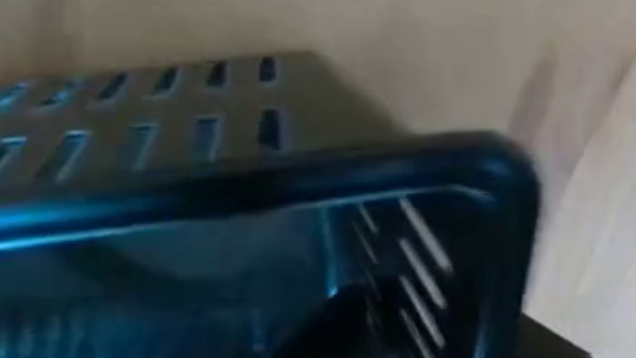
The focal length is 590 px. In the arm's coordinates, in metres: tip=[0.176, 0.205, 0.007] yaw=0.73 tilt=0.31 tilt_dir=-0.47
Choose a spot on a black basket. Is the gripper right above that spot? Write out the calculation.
Black basket: pixel (149, 197)
Going straight down, the gripper lands at: (403, 257)
Offset right in the picture ≈ -0.033 m
Offset up in the picture ≈ 0.050 m
Picture right, in the arm's axes = (cos(yaw), sin(yaw)) = (cos(0.73), sin(0.73)) = (0.745, 0.667)
Picture up, in the arm's axes = (-sin(yaw), cos(yaw)) = (-0.667, 0.745)
Move = offset right * picture right + offset up * picture up = -0.033 * (0.745, 0.667) + 0.050 * (-0.667, 0.745) = (-0.058, 0.015) m
Goal = tip + move = (0.176, 0.205) + (-0.058, 0.015) = (0.118, 0.220) m
Distance to move = sqrt((-0.058)^2 + 0.015^2) = 0.060 m
Lined up (within 0.02 m)? 0.060 >= 0.02, so no
